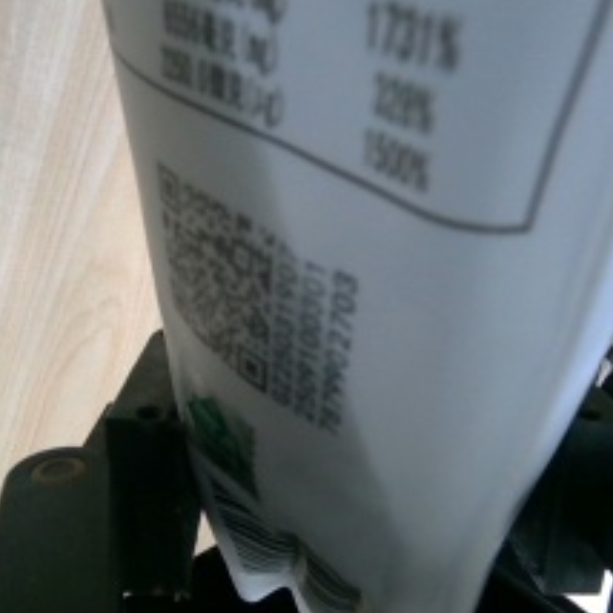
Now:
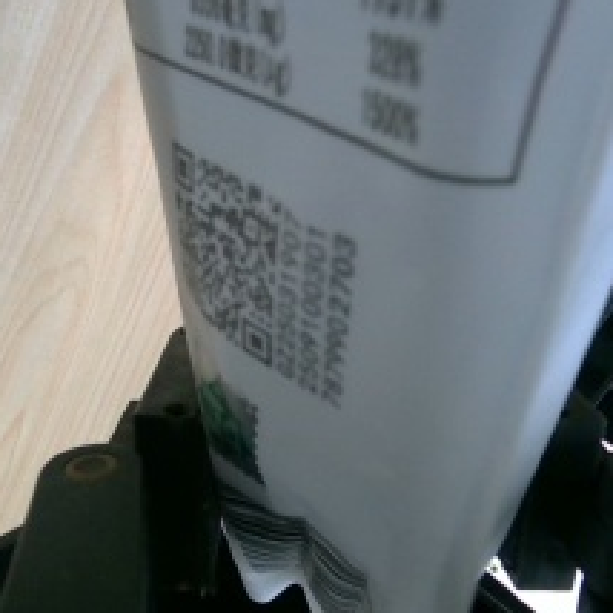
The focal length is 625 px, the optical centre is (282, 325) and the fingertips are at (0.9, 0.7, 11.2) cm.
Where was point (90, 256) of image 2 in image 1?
[123, 294]
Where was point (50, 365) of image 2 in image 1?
[89, 408]
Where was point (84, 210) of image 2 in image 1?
[114, 249]
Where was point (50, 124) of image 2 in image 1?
[74, 166]
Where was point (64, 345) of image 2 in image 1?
[102, 387]
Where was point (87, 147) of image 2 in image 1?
[112, 186]
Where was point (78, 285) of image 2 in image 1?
[113, 324]
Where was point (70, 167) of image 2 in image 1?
[97, 207]
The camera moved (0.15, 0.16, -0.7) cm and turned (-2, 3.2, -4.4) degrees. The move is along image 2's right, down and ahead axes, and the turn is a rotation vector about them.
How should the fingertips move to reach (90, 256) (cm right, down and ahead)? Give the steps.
Same point in image 1: (123, 294)
Lens distortion: small
Corrected for the turn = (123, 294) rotated by (2, -3.2, 4.4) degrees = (89, 258)
Shift in y = 258 - 256 = 2 px, too small to triangulate
Estimated depth ≈ 26.1 cm
Right of the camera = (x - centre x) × depth / focal length = (90 - 282) × 26.1 / 625 = -8.0 cm
Down from the camera = (y - centre y) × depth / focal length = (256 - 325) × 26.1 / 625 = -2.9 cm
Offset = (right, down, depth) - fingertips = (-8.0, -2.9, 26.1) - (0.9, 0.7, 11.2) = (-8.9, -3.6, 14.9) cm
If I closed now, would that point be between the fingertips? no
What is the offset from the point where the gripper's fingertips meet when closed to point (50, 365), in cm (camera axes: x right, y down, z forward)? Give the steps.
Same point in image 1: (89, 408)
Lens distortion: small
Corrected for the turn = (89, 408) rotated by (2, -3.2, 4.4) degrees = (46, 371)
Shift in y = 371 - 365 = 6 px, too small to triangulate
Estimated depth ≈ 28.2 cm
Right of the camera = (x - centre x) × depth / focal length = (50 - 282) × 28.2 / 625 = -10.5 cm
Down from the camera = (y - centre y) × depth / focal length = (365 - 325) × 28.2 / 625 = 1.8 cm
Offset = (right, down, depth) - fingertips = (-10.5, 1.8, 28.2) - (0.9, 0.7, 11.2) = (-11.4, 1.1, 17.0) cm
If I closed now, would that point be between the fingertips? no
